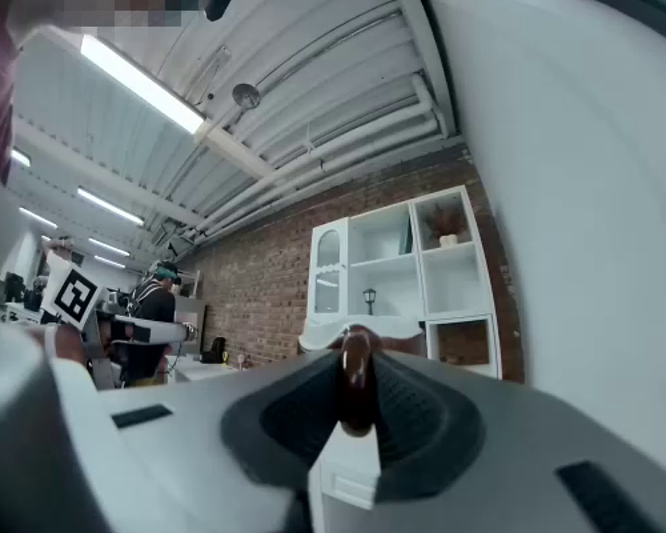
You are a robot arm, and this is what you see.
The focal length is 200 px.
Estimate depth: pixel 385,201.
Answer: 152.5 centimetres.
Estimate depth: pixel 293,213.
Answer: 217.5 centimetres.
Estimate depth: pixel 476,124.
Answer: 83.3 centimetres.
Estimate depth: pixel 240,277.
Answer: 245.0 centimetres.
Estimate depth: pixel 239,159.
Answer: 182.0 centimetres.
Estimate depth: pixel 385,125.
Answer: 116.7 centimetres.
